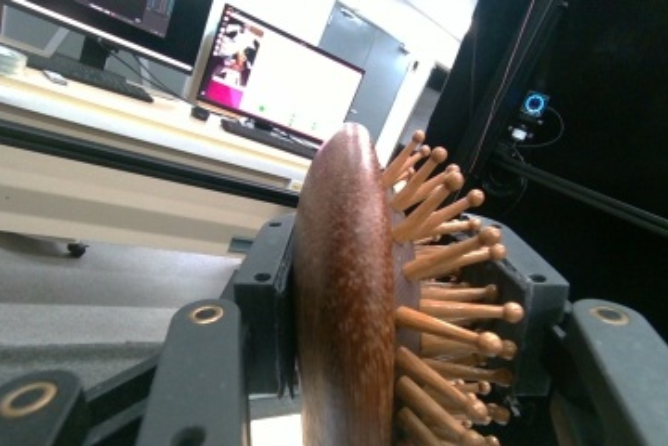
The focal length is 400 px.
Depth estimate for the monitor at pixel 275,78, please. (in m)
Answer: 1.577
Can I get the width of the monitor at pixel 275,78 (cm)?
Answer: 35.5
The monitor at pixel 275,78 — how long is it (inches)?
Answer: 23.5
